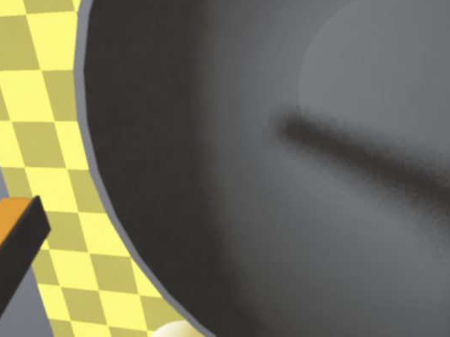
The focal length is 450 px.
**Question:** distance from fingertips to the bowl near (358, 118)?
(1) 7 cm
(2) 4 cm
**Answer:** (1)

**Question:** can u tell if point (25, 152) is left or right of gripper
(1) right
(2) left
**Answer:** (2)

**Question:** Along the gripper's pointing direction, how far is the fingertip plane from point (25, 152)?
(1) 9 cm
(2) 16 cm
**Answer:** (1)

